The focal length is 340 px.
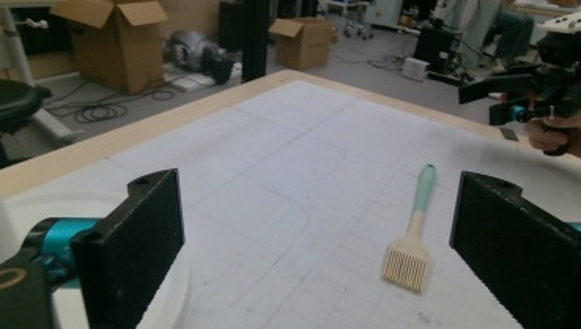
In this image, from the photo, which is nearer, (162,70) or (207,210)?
(207,210)

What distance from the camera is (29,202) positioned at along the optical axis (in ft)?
0.916

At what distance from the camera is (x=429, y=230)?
32.1cm

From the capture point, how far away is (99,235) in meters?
0.064

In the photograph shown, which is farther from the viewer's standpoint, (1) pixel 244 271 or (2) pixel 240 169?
(2) pixel 240 169

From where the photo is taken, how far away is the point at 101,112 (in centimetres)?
189.3

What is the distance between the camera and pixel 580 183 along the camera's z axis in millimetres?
430

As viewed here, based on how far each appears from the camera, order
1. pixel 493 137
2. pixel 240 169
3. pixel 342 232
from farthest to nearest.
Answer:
pixel 493 137 > pixel 240 169 > pixel 342 232

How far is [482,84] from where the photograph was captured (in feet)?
1.448

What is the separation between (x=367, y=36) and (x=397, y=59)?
933 millimetres

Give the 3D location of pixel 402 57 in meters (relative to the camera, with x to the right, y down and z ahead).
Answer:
(1.201, -1.151, 3.719)

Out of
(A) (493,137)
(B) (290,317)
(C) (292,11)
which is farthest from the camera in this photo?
(C) (292,11)

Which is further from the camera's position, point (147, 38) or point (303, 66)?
point (303, 66)

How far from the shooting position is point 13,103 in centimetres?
89.9

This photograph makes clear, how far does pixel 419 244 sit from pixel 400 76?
306.4cm

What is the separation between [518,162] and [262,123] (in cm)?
35.0

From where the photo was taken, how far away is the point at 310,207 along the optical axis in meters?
0.332

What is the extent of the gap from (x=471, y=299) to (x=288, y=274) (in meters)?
0.139

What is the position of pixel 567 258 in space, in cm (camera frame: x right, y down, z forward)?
(5.1, 1.8, 6.4)

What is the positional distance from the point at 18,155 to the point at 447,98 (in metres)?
2.767

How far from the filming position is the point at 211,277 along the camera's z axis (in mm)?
248

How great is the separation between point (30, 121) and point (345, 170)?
5.966 ft

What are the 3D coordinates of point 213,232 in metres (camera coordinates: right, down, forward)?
(-0.066, 0.058, 0.288)
